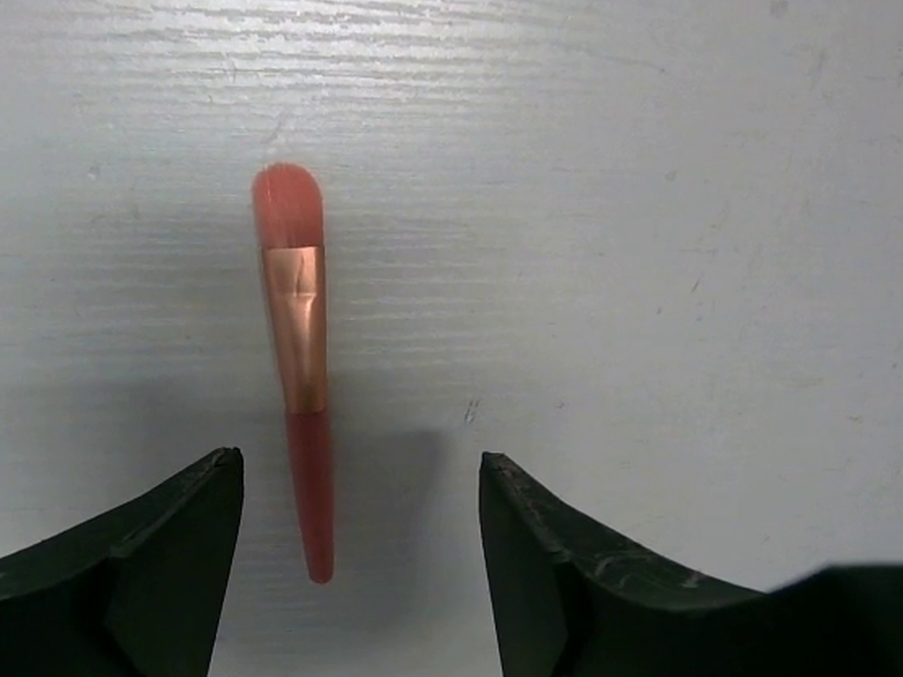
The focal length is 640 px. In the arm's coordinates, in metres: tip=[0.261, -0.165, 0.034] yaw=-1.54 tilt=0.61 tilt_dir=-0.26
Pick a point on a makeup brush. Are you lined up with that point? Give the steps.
Makeup brush: pixel (286, 192)
Where the gripper would land, going straight down: (345, 433)
Error right in the picture ≈ -0.013 m
Error up in the picture ≈ 0.060 m
Picture right, in the arm's axes = (cos(yaw), sin(yaw)) = (cos(-1.54), sin(-1.54)) = (0.031, -1.000)
Picture up, in the arm's axes = (-sin(yaw), cos(yaw)) = (1.000, 0.031)
Move = error right × picture right + error up × picture up = -0.013 × (0.031, -1.000) + 0.060 × (1.000, 0.031) = (0.060, 0.015) m
Goal = tip + move = (0.261, -0.165) + (0.060, 0.015) = (0.321, -0.150) m
Distance to move = √(0.060² + 0.015²) = 0.062 m
Lined up (within 0.02 m)? 0.062 ≥ 0.02, so no
